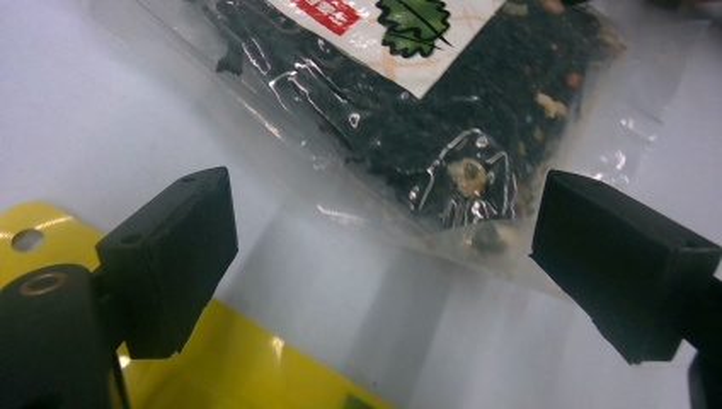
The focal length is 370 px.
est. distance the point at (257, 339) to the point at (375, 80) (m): 0.09
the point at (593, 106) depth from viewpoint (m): 0.19
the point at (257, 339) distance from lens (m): 0.10
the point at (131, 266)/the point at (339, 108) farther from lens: point at (339, 108)
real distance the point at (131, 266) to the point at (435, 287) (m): 0.09
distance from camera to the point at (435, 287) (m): 0.12
